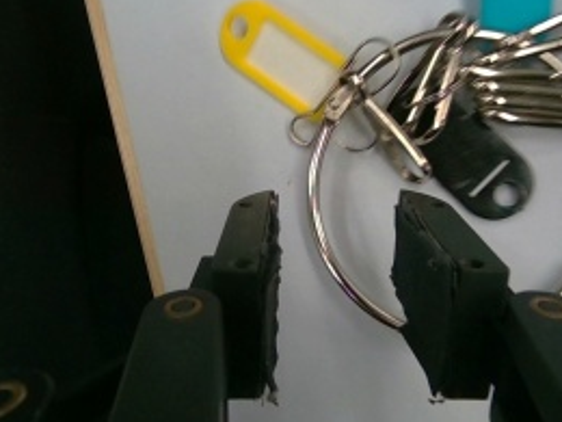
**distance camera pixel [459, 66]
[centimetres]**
~13.4 centimetres

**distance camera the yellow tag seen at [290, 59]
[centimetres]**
~15.0 centimetres

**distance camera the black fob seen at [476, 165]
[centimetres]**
~13.6 centimetres

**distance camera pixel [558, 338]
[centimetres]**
~6.1 centimetres

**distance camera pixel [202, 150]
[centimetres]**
~15.2 centimetres

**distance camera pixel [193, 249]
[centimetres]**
~15.0 centimetres

